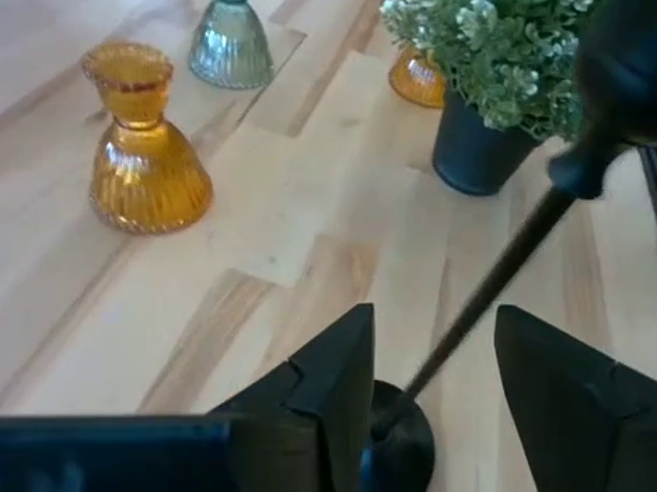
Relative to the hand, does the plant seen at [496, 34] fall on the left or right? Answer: Confirmed: right.
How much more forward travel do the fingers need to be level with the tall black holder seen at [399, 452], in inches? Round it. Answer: Still 3 in.
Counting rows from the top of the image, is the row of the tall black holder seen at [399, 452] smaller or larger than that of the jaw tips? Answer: The row number is larger for the tall black holder seen at [399, 452].
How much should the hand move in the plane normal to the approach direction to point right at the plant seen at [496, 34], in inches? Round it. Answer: You'd move 2 in right and 3 in up.
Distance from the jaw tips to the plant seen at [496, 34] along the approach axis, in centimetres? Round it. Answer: Estimated 15 cm.
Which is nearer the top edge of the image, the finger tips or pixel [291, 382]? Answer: The finger tips are nearer the top of the image than pixel [291, 382].
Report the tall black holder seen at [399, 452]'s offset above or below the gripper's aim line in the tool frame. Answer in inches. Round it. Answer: The gripper should go 4 in down.
